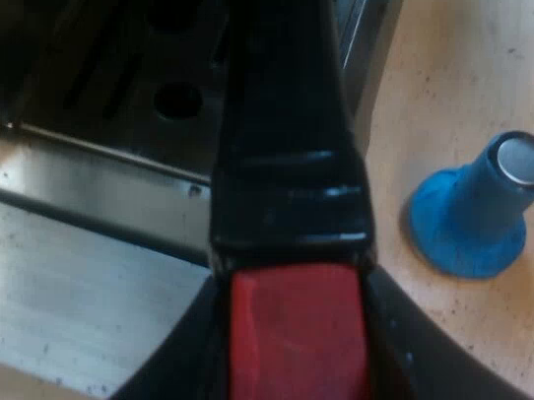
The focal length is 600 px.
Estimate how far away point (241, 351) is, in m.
0.087
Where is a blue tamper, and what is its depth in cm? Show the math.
Location: (477, 213)
Edges: (452, 168), (524, 240)
Span in pixels = √((524 − 452)² + (240 − 168)²) = 102 px
Real span ≈ 4.3 cm
Depth = focal length × real span / span in pixels = 600 × 4.3 / 102 = 25.3 cm
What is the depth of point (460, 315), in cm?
25.7
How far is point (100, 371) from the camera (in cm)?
19.6
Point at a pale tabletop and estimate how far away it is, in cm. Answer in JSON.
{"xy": [497, 36], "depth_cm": 31.9}
